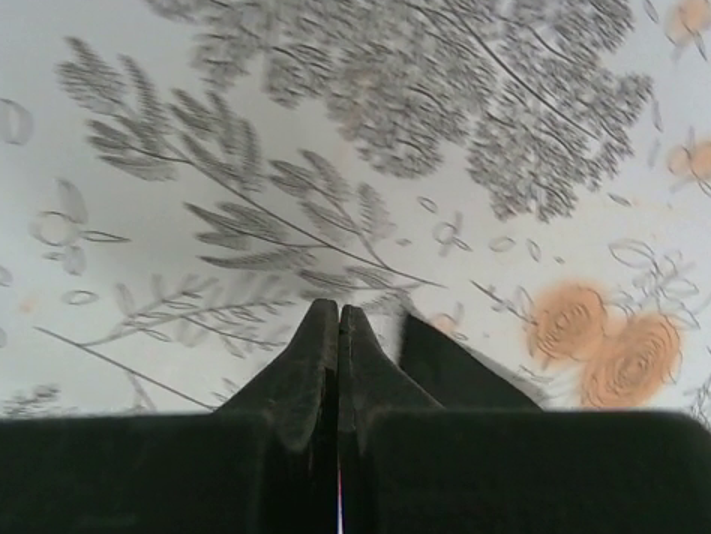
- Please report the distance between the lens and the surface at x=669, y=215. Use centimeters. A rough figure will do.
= 19
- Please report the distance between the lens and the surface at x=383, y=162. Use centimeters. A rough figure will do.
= 15
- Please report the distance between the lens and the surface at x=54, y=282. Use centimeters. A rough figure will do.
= 13
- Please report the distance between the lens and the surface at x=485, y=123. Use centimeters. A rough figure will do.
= 15
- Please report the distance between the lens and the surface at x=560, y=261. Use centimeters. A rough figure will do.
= 18
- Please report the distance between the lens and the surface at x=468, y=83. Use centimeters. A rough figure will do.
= 15
